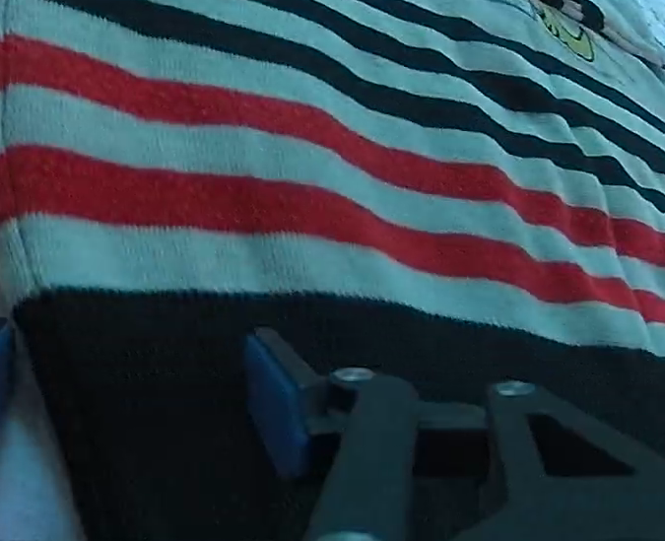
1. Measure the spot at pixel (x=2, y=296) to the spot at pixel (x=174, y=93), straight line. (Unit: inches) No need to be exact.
~3 in
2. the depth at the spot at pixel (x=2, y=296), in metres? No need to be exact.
~0.15 m
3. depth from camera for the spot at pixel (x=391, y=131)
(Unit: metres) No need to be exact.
~0.26 m
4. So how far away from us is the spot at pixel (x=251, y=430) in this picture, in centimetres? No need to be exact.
~16 cm
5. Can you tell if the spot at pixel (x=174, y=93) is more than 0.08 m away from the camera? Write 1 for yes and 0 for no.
1
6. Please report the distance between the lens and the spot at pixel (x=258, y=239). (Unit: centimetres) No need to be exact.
~19 cm
